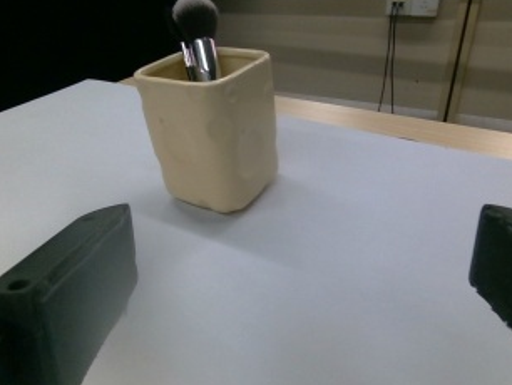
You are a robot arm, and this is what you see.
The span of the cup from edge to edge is 94 mm.
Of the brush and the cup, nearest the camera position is the cup.
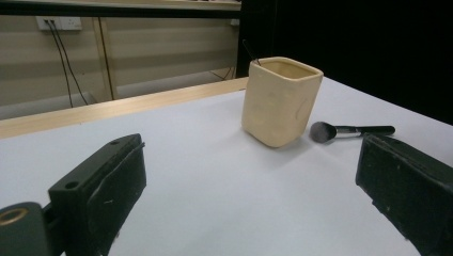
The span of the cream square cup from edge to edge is 96 mm.
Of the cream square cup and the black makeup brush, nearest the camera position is the cream square cup.
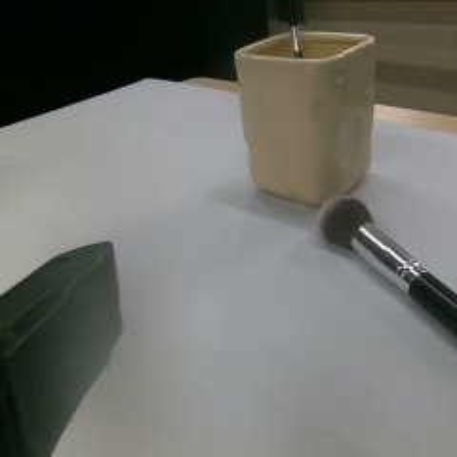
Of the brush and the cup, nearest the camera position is the brush.
